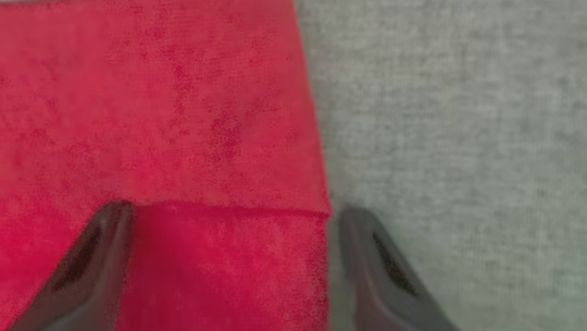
From the camera's point of view, is the spot at (100, 266) or the spot at (14, 201) farther away?
=> It would be the spot at (14, 201).
How far is the spot at (79, 277) from where the picture was taken?
=> Approximately 8.4 cm.
distance from camera to the spot at (134, 309)?
=> Maybe 10.0 cm.
How far from the camera would you say the spot at (267, 208) is?
=> Maybe 9.9 cm.
How far from the camera would you say the spot at (58, 106) is?
=> The camera is 10.8 cm from the spot at (58, 106).
What's the camera depth reading for the spot at (222, 40)?
=> Close to 10.1 cm.
